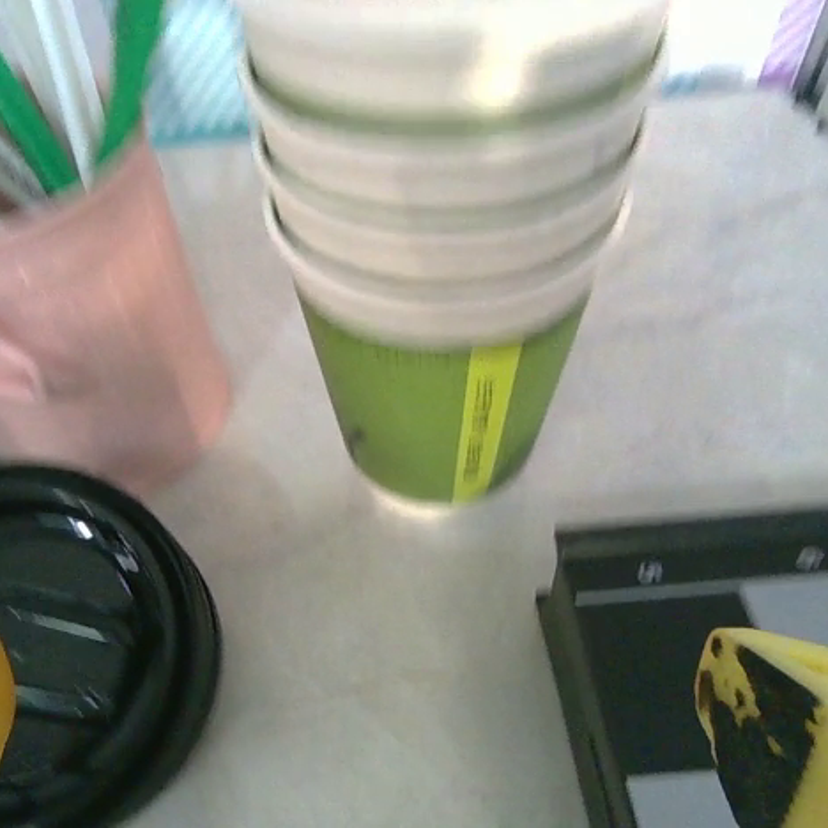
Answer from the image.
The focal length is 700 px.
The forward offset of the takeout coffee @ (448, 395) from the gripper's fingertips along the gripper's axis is 0.091 m.
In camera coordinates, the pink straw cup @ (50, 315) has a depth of 0.185 m.
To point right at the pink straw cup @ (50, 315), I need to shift 0.080 m to the left and 0.012 m up.
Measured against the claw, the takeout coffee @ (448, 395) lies right.
